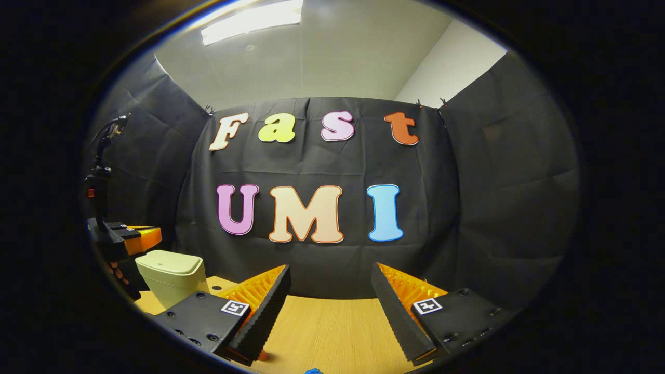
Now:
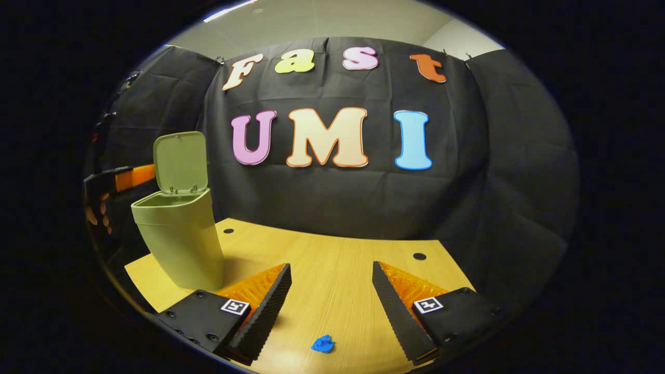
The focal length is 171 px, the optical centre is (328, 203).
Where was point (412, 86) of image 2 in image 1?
[384, 156]
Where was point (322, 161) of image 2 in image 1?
[301, 238]
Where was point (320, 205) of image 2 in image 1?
[301, 277]
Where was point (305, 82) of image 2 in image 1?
[285, 155]
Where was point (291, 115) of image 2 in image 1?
[272, 192]
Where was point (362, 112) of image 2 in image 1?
[338, 190]
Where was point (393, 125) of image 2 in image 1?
[366, 200]
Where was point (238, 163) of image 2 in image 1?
[224, 231]
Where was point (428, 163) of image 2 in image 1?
[399, 233]
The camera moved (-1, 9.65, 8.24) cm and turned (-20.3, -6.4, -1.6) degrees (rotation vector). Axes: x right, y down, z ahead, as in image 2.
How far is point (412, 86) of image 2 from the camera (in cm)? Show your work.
In image 1: (384, 156)
Lens distortion: too large to triangulate
Depth by eye ≈ 53.8 cm
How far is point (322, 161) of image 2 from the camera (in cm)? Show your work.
In image 1: (301, 238)
Lens distortion: too large to triangulate
Depth by eye ≈ 68.4 cm
